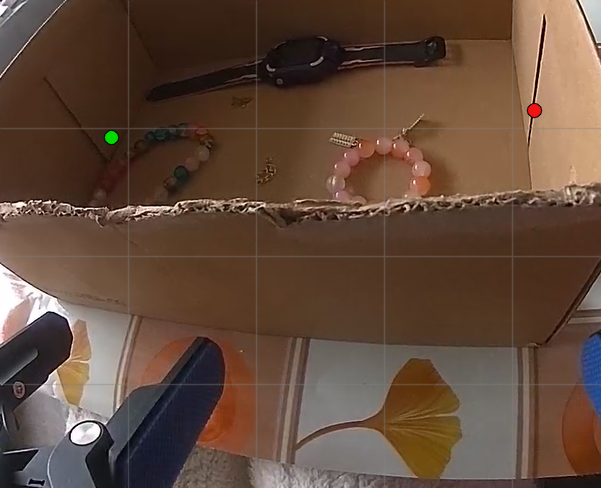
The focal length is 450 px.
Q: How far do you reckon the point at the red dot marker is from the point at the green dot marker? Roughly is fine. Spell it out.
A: Twelve inches.
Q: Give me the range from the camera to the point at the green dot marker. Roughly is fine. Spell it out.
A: Thirteen inches.
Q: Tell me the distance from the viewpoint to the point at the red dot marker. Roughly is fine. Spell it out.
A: Seven inches.
